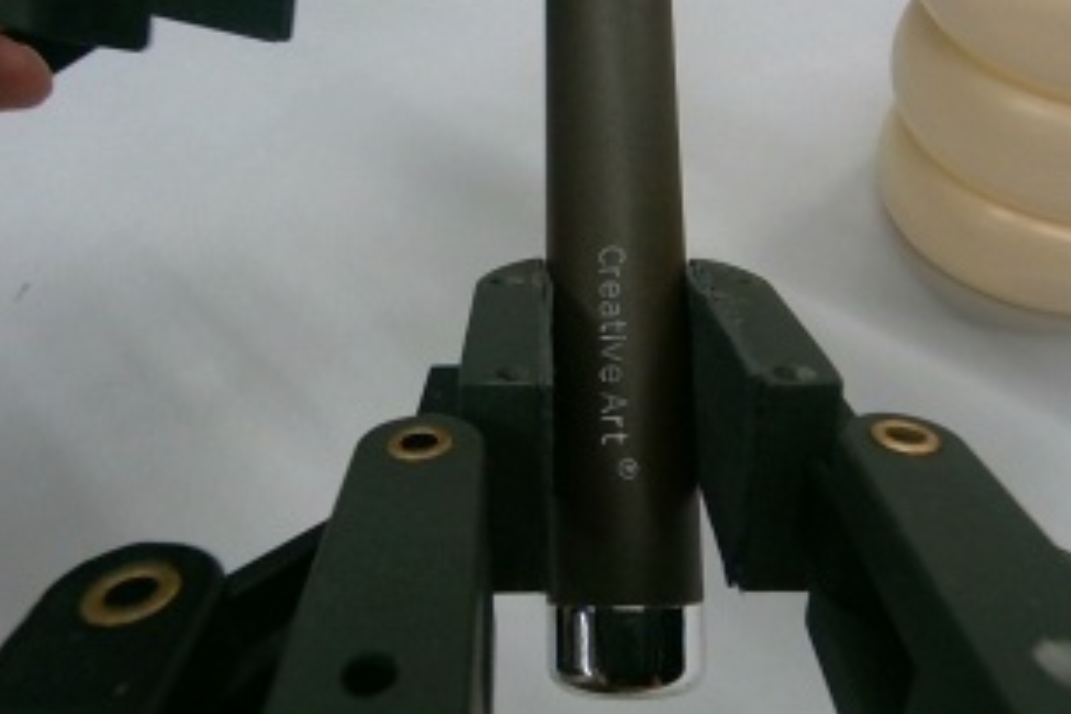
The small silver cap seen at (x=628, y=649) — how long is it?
It's 16 mm long.
